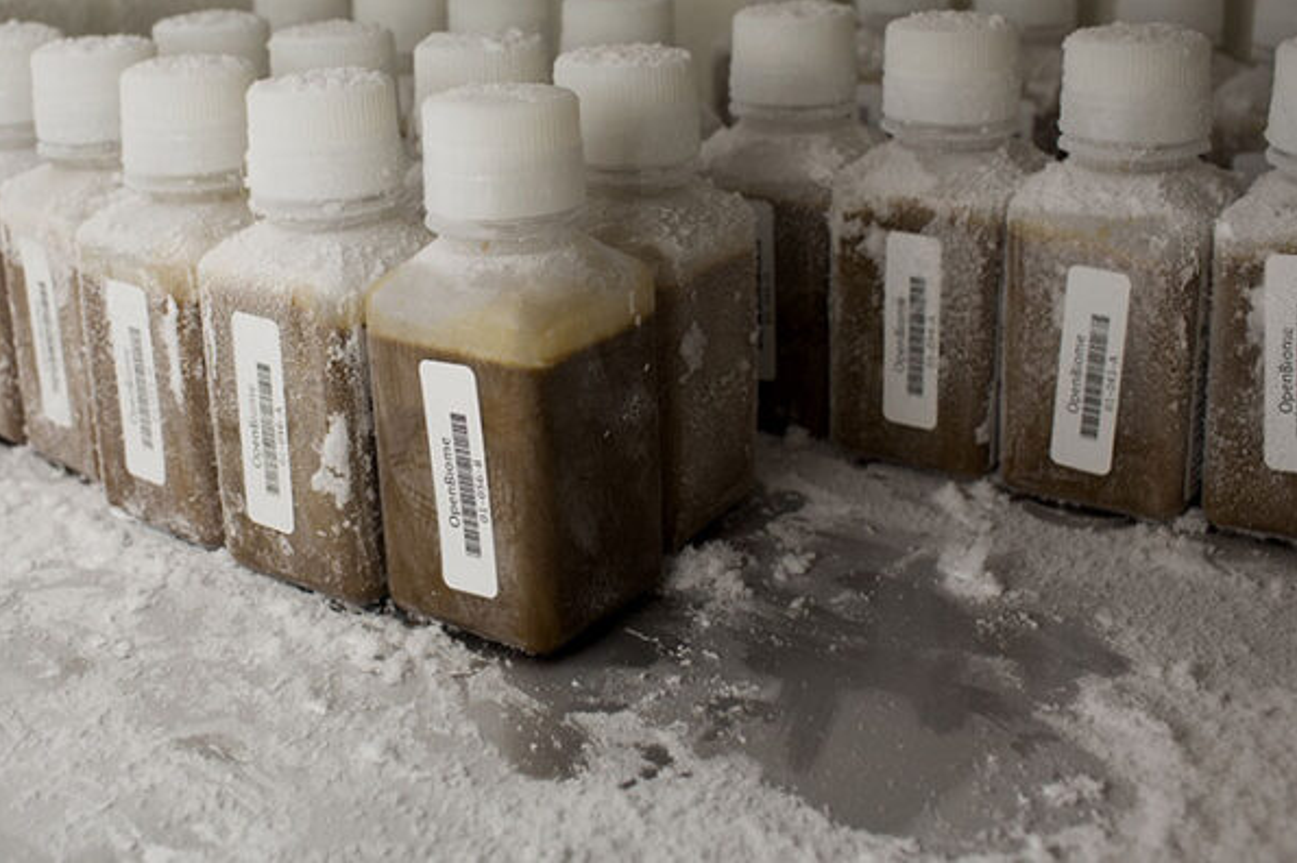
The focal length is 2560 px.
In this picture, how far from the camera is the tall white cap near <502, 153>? around 66.1 cm
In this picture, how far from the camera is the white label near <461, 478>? around 66.9 cm
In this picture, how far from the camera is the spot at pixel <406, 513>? around 68.7 cm
